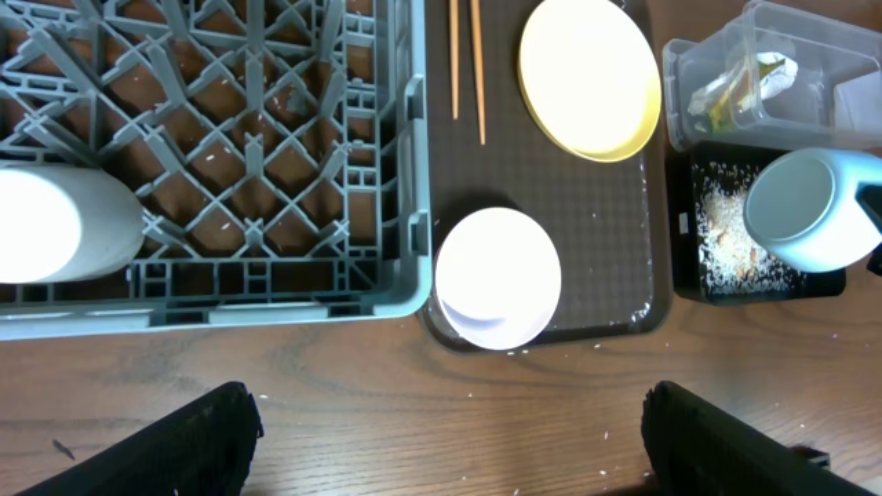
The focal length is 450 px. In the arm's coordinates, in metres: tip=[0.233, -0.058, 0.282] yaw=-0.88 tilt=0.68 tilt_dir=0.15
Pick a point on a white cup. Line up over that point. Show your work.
White cup: at (72, 222)
Spot straight below the gripper: (302, 327)
Offset right in the image: about -0.126 m
Offset up in the image: about 0.060 m
Image right, in the arm's axes = (cos(yaw), sin(yaw)) = (cos(-0.88), sin(-0.88)) = (0.637, -0.771)
Image up, in the arm's axes = (-sin(yaw), cos(yaw)) = (0.771, 0.637)
Move = offset right * image right + offset up * image up = -0.126 * (0.637, -0.771) + 0.060 * (0.771, 0.637) = (-0.034, 0.135) m
Target = tip + move = (0.233, -0.058) + (-0.034, 0.135) = (0.199, 0.077) m
Distance to move = sqrt((-0.034)^2 + 0.135^2) = 0.139 m
Lined up already (within 0.02 m)? 0.139 >= 0.02, so no
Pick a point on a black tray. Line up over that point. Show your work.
Black tray: at (596, 201)
Spot straight below the gripper: (302, 327)
Offset right in the image: about 0.295 m
Offset up in the image: about 0.129 m
Image right, in the arm's axes = (cos(yaw), sin(yaw)) = (cos(-0.88), sin(-0.88)) = (0.637, -0.771)
Image up, in the arm's axes = (-sin(yaw), cos(yaw)) = (0.771, 0.637)
Move = offset right * image right + offset up * image up = 0.295 * (0.637, -0.771) + 0.129 * (0.771, 0.637) = (0.287, -0.145) m
Target = tip + move = (0.233, -0.058) + (0.287, -0.145) = (0.520, -0.203) m
Distance to move = sqrt(0.287^2 + (-0.145)^2) = 0.322 m
Lined up already (within 0.02 m)? 0.322 >= 0.02, so no
